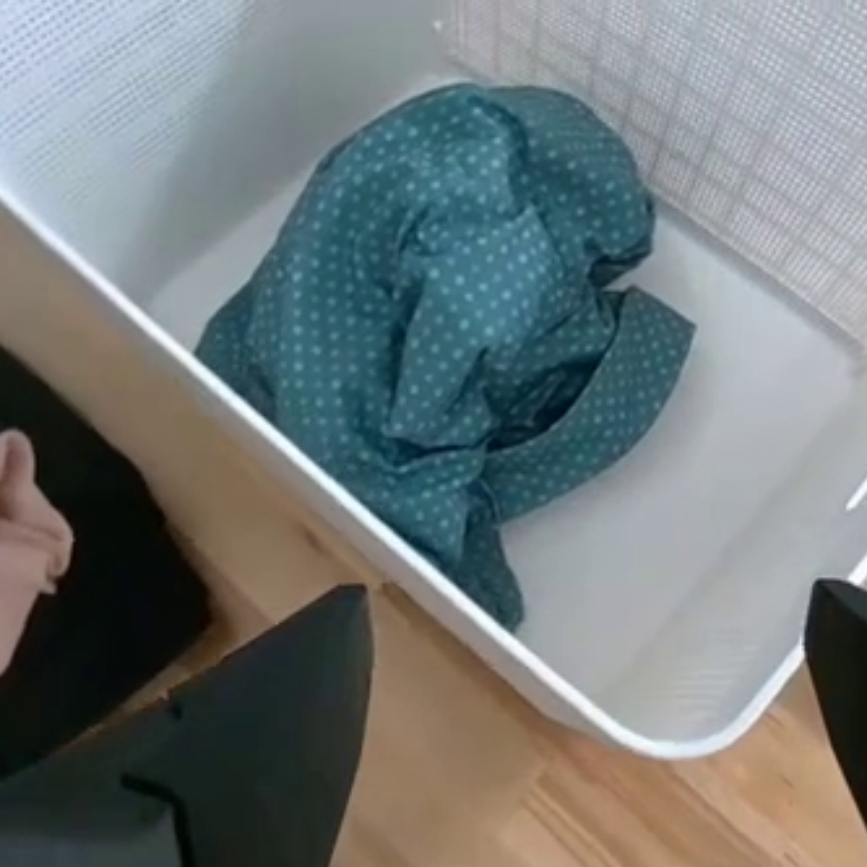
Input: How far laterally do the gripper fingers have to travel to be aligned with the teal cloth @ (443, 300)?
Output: Left by 1.7 in.
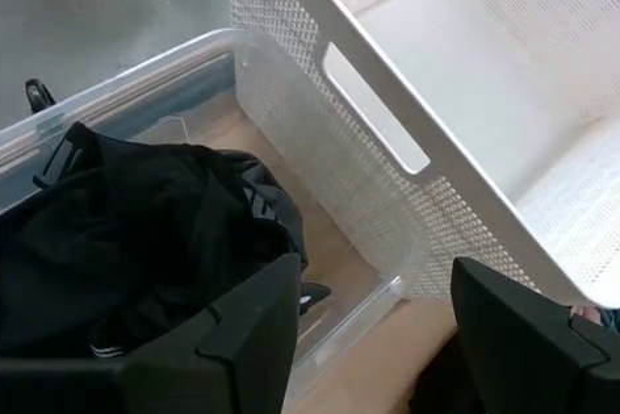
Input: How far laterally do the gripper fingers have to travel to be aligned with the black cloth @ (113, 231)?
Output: Left by 4.5 in.
